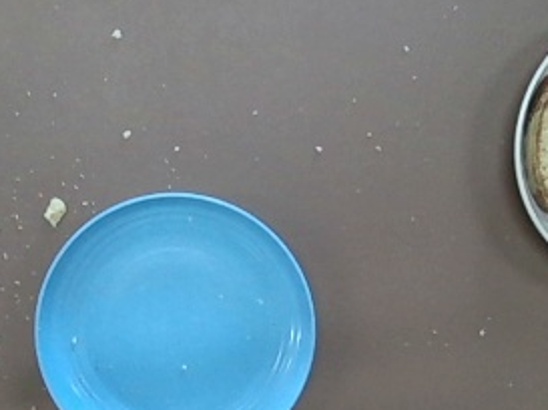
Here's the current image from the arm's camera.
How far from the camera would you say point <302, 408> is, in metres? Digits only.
0.57

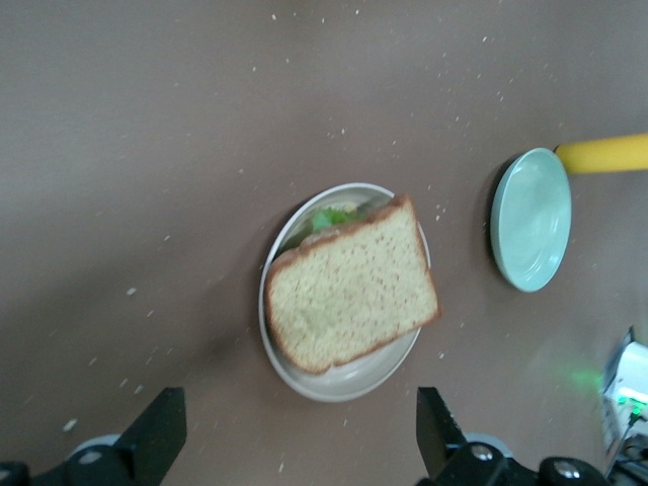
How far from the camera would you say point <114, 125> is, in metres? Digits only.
0.26

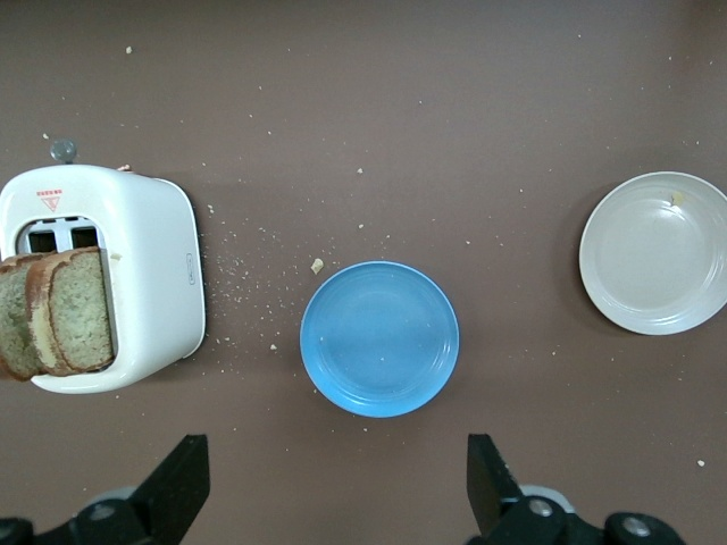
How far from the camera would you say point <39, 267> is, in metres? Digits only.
0.36

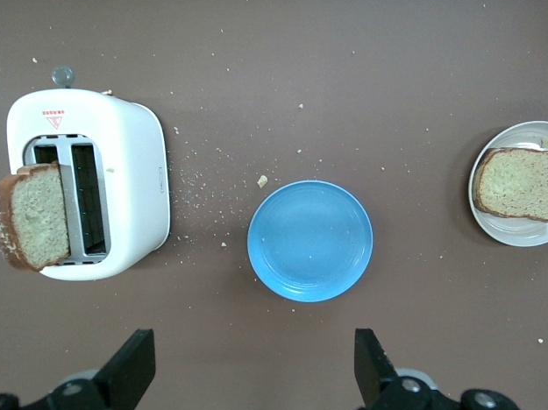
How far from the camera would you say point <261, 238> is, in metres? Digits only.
0.55

